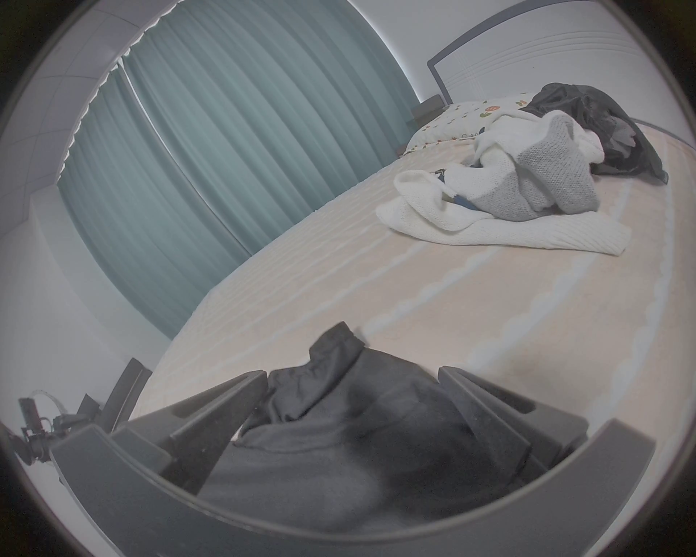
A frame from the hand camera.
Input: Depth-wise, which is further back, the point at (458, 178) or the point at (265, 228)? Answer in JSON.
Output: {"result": "point at (265, 228)"}
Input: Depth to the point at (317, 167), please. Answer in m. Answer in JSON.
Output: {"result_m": 1.18}
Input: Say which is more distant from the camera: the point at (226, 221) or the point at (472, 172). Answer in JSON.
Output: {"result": "point at (226, 221)"}
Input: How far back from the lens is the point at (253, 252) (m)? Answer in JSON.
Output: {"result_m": 1.41}
